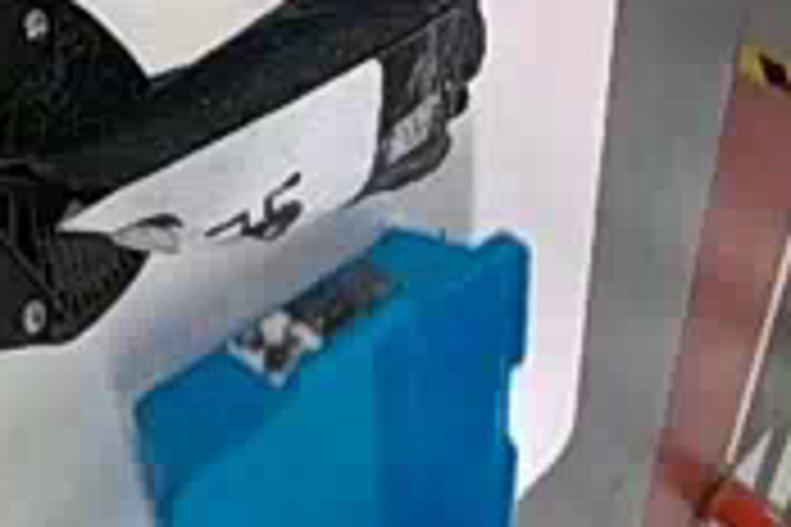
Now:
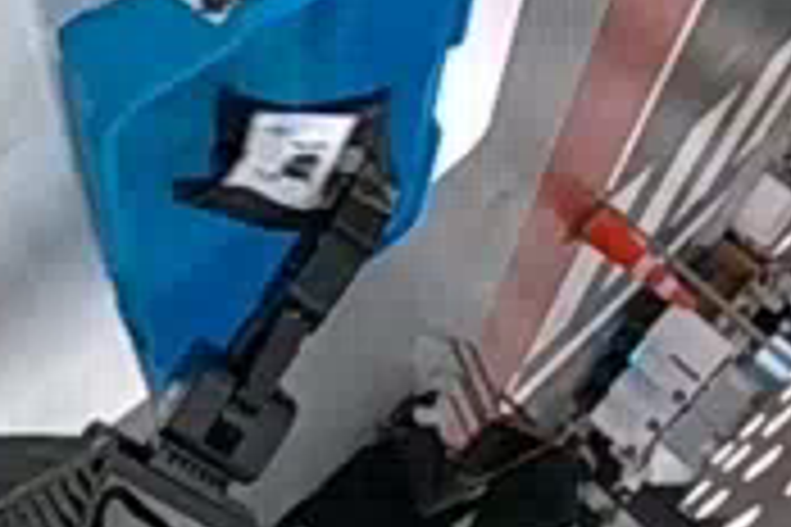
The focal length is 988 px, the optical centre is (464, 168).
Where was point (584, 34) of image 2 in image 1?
[671, 302]
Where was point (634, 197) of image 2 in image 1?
[758, 467]
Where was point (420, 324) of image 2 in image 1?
out of view
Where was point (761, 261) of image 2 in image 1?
out of view
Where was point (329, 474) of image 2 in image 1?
out of view
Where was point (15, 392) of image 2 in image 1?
out of view
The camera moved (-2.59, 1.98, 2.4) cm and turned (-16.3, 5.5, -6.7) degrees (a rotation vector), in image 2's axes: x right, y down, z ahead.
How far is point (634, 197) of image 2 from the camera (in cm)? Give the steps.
Same point in image 1: (758, 467)
Lens distortion: small
With the camera's turn undone = (758, 467) rotated by (16.3, -5.5, 6.7) degrees = (628, 199)
Disparity in x = 628 - 634 = -6 px, too small to triangulate
Depth ≈ 564.4 cm
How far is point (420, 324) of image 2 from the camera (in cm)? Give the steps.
Same point in image 1: out of view, so can't triangulate
Depth ≈ 428.2 cm
